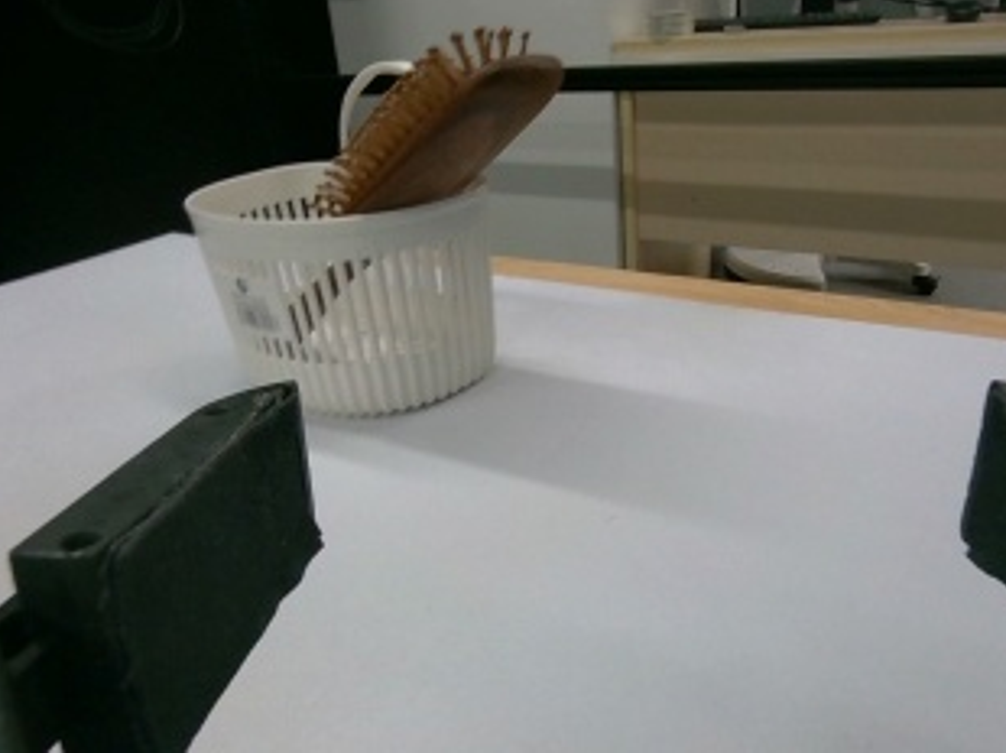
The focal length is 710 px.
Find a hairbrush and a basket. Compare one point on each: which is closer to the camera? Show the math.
Hairbrush: at (452, 111), depth ≈ 26.6 cm
Basket: at (358, 293), depth ≈ 31.3 cm
Compare the depths: 26.6 < 31.3
Closer to the camera: hairbrush
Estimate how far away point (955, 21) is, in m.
1.251
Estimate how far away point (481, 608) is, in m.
0.228
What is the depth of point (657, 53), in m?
1.362
